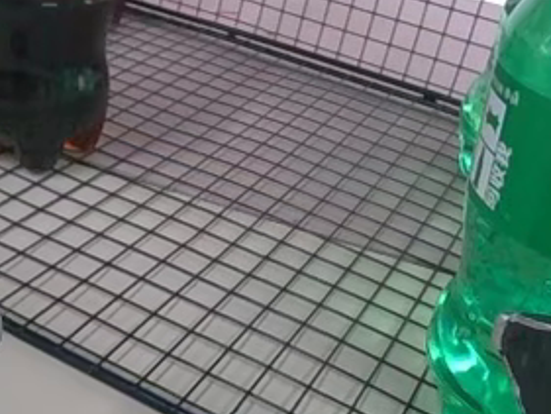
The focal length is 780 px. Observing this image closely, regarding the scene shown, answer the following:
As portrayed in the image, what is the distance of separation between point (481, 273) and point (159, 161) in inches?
7.07

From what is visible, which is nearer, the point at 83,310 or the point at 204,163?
the point at 83,310

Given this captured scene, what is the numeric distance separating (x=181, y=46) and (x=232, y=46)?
33 millimetres

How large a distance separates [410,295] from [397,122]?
0.16 metres

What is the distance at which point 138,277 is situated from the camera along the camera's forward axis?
25.8cm

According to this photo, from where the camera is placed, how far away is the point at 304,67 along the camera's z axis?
0.47 m

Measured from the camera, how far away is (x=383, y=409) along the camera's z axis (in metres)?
0.23

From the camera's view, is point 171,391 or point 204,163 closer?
point 171,391

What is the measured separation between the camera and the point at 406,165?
0.38 m

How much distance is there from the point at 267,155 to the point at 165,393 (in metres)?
0.17

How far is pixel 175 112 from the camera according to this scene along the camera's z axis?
1.259 ft

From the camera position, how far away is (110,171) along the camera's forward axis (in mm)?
321

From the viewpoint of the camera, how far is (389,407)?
0.752 feet

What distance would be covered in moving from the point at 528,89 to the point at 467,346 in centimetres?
6.8

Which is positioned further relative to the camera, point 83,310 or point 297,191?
point 297,191

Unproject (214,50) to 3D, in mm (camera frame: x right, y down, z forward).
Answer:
(-37, -94, 470)

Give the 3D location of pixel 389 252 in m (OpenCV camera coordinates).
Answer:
(0.043, 0.018, 0.305)

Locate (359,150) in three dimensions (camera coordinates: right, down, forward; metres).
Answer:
(0.040, -0.027, 0.385)

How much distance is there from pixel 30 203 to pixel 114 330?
8.1 centimetres

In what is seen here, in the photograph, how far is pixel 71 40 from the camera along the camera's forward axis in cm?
28.7

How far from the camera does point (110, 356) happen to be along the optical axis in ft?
0.72
